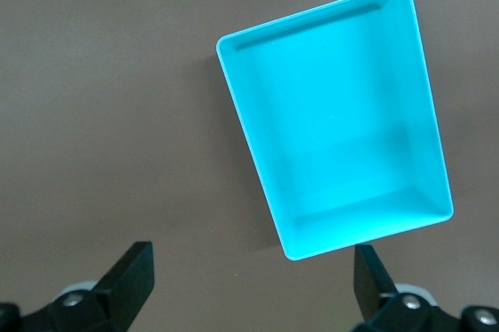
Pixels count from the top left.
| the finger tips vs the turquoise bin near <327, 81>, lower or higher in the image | lower |
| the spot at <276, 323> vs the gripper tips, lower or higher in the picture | lower |
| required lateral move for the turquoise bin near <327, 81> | right |
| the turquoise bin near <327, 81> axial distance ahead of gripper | 14.6 in |
